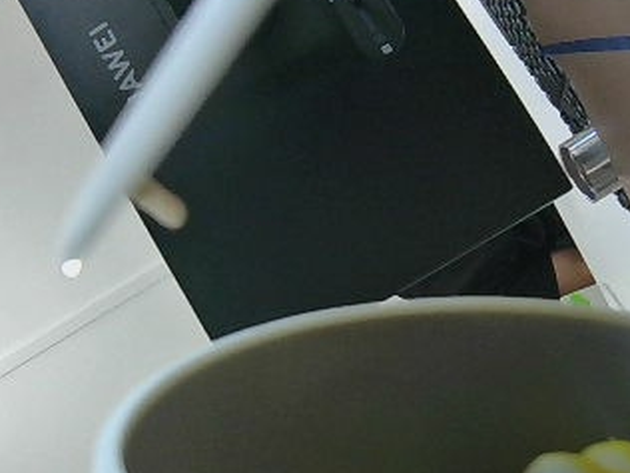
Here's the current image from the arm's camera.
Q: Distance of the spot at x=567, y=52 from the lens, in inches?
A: approximately 26.9 inches
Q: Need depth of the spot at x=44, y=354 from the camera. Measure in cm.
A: approximately 271.3 centimeters
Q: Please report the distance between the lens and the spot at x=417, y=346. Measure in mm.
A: approximately 146 millimeters
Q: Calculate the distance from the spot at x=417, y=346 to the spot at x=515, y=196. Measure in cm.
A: approximately 62.6 centimeters
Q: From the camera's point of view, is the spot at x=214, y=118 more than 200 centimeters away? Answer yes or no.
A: no
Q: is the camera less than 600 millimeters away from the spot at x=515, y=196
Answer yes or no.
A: no
